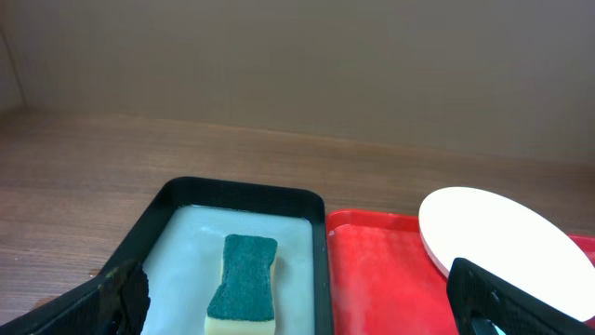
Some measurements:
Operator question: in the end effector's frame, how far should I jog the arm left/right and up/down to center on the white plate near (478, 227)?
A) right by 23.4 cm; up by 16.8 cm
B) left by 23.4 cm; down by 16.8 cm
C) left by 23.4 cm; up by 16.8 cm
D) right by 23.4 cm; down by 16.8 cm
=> D
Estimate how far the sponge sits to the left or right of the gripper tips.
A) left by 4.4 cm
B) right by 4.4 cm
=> A
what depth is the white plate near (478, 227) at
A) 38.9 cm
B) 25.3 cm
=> A
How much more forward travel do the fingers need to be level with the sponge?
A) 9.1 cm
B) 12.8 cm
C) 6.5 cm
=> A
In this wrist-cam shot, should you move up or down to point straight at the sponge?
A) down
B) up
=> A
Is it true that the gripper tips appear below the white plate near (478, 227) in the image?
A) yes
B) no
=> A
